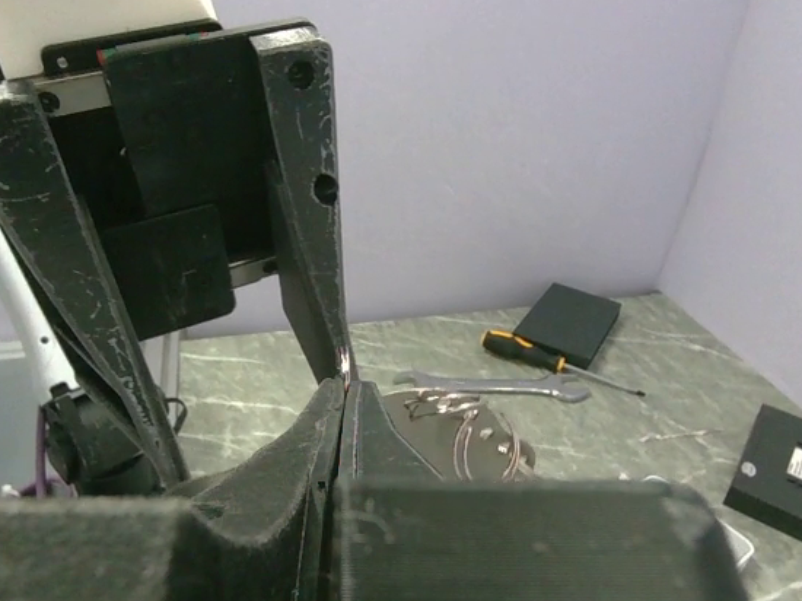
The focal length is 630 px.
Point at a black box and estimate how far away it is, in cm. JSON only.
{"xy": [795, 486], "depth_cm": 59.6}
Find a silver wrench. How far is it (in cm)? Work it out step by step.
Location: (556, 385)
Edge pixels: (398, 373), (588, 390)
Span in the image = √((588 - 398)² + (390 - 373)²) = 191 px
Actual span ≈ 22.4 cm
Depth = focal length · actual span / span in the image = 630 · 22.4 / 191 = 73.9 cm
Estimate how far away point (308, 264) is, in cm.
18.5
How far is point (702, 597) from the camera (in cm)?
3.0
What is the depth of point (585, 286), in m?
0.951
